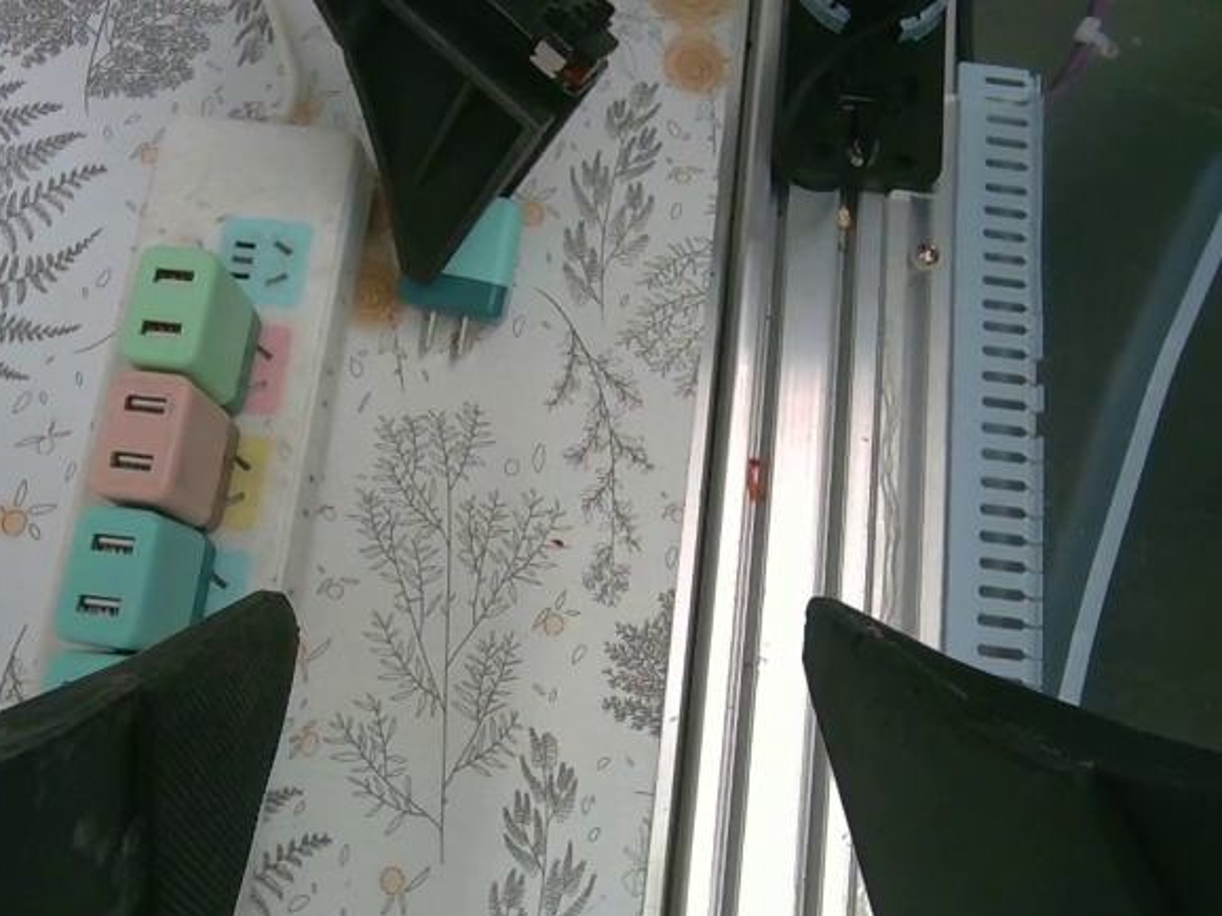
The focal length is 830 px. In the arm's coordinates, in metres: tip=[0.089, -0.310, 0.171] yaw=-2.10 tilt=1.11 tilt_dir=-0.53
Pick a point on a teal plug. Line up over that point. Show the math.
Teal plug: pixel (473, 285)
Where the gripper would land: (546, 662)
Error right in the image ~ -0.028 m
Error up in the image ~ 0.139 m
Image right, in the arm's axes = (cos(yaw), sin(yaw)) = (cos(-2.10), sin(-2.10)) = (-0.505, -0.863)
Image up, in the arm's axes = (-sin(yaw), cos(yaw)) = (0.863, -0.505)
Move = error right * image right + error up * image up = -0.028 * (-0.505, -0.863) + 0.139 * (0.863, -0.505) = (0.134, -0.046) m
Target = tip + move = (0.089, -0.310) + (0.134, -0.046) = (0.223, -0.356) m
Distance to move = sqrt(0.134**2 + (-0.046)**2) = 0.142 m
Lined up already (within 0.02 m)? 0.142 >= 0.02, so no
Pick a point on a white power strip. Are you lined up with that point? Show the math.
White power strip: pixel (266, 184)
Where the gripper would land: (546, 662)
Error right in the image ~ -0.107 m
Error up in the image ~ 0.176 m
Image right, in the arm's axes = (cos(yaw), sin(yaw)) = (cos(-2.10), sin(-2.10)) = (-0.505, -0.863)
Image up, in the arm's axes = (-sin(yaw), cos(yaw)) = (0.863, -0.505)
Move = error right * image right + error up * image up = -0.107 * (-0.505, -0.863) + 0.176 * (0.863, -0.505) = (0.206, 0.003) m
Target = tip + move = (0.089, -0.310) + (0.206, 0.003) = (0.295, -0.307) m
Distance to move = sqrt(0.206**2 + 0.003**2) = 0.206 m
Lined up (within 0.02 m)? 0.206 >= 0.02, so no
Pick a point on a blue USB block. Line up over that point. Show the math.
Blue USB block: pixel (136, 579)
Where the gripper would land: (546, 662)
Error right in the image ~ -0.118 m
Error up in the image ~ 0.019 m
Image right, in the arm's axes = (cos(yaw), sin(yaw)) = (cos(-2.10), sin(-2.10)) = (-0.505, -0.863)
Image up, in the arm's axes = (-sin(yaw), cos(yaw)) = (0.863, -0.505)
Move = error right * image right + error up * image up = -0.118 * (-0.505, -0.863) + 0.019 * (0.863, -0.505) = (0.076, 0.092) m
Target = tip + move = (0.089, -0.310) + (0.076, 0.092) = (0.165, -0.218) m
Distance to move = sqrt(0.076**2 + 0.092**2) = 0.119 m
Lined up already (within 0.02 m)? 0.119 >= 0.02, so no
